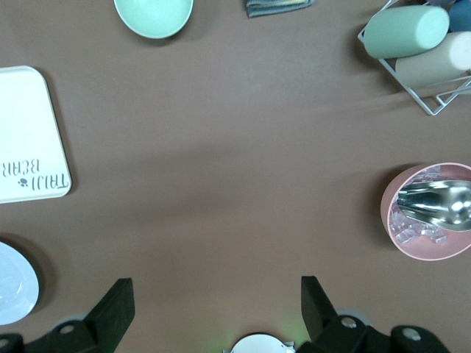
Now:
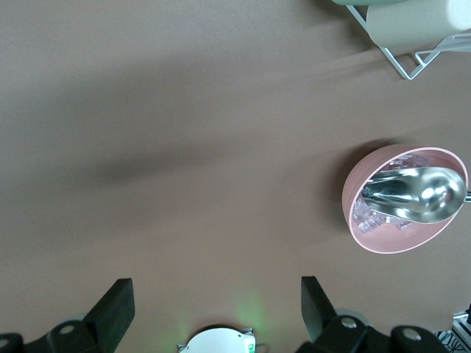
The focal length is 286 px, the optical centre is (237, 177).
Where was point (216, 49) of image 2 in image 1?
[285, 87]
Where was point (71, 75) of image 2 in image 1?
[184, 100]
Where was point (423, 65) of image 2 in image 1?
[444, 105]
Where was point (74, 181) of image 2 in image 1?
[169, 178]
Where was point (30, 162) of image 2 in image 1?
[141, 161]
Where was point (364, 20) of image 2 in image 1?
[393, 69]
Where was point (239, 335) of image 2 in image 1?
[281, 345]
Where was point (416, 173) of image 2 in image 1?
[445, 186]
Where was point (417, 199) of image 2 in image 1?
[448, 210]
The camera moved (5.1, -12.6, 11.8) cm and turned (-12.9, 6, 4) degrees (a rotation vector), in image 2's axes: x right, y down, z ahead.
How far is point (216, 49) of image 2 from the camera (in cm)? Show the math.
In image 1: (285, 87)
Lens distortion: small
Corrected for the turn = (285, 87) rotated by (12.9, -6, -4) degrees = (249, 9)
Disparity in y = 9 - 49 = -40 px
Pixels from centre = 9 - 177 = -168 px
Depth = (focal length · move down - pixels from centre · move ahead) / disparity = (286 · (-12.6) - (-168) · 11.8) / (-40) = (-3603.6 - (-1982.4)) / (-40) = -1621.2 / (-40) = 40.5 cm
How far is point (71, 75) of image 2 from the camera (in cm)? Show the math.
In image 1: (184, 100)
Lens distortion: small
Corrected for the turn = (184, 100) rotated by (12.9, -6, -4) degrees = (137, 27)
Disparity in x = 137 - 71 = 66 px
Pixels from centre = 137 - 237 = -100 px
Depth = (focal length · move right - pixels from centre · move ahead) / disparity = (286 · 5.1 - (-100) · 11.8) / 66 = (1458.6 - (-1180)) / 66 = 2638.6 / 66 = 40.0 cm
